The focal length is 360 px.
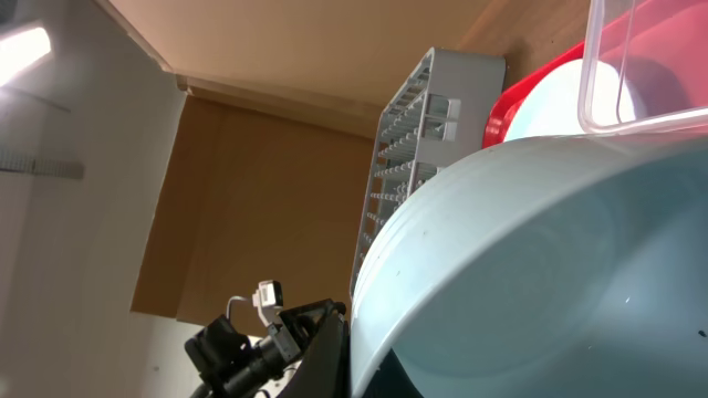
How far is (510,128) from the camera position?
1.285 feet

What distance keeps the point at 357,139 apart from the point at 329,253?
37.9 centimetres

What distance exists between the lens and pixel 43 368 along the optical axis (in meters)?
2.598

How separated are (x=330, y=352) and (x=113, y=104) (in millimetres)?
3337

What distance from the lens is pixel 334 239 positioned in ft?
3.706

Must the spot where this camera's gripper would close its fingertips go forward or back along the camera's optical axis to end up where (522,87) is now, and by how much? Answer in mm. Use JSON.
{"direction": "forward", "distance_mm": 307}

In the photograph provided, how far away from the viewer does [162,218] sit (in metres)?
1.110

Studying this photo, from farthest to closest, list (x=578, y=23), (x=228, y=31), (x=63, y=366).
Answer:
1. (x=63, y=366)
2. (x=228, y=31)
3. (x=578, y=23)

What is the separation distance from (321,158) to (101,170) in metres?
2.389

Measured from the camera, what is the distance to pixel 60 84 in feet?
8.971

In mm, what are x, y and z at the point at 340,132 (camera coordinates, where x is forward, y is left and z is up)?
(1176, 34, 216)

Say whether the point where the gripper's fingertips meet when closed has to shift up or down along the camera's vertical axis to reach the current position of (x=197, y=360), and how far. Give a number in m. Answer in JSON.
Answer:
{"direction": "down", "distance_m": 0.203}

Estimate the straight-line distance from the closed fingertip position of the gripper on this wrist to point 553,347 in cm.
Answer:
9.7

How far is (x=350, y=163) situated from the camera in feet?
3.824

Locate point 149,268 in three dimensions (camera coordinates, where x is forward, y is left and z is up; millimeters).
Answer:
(1091, 614, -214)

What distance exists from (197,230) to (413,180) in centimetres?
85.0

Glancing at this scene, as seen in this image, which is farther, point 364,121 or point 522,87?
point 364,121

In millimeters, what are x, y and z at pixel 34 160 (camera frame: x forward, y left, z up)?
(2675, 2378, 281)

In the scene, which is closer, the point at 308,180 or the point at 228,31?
the point at 228,31

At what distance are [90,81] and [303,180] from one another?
260.6cm

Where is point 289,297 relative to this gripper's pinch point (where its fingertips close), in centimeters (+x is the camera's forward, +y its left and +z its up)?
(100.6, 18.8, -27.2)

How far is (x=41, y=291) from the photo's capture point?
2.630 m

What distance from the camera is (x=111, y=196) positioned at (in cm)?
271.3

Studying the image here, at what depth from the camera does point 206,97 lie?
3.820ft

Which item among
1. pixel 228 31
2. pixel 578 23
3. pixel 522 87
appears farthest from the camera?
pixel 228 31

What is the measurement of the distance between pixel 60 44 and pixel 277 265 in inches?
116.55
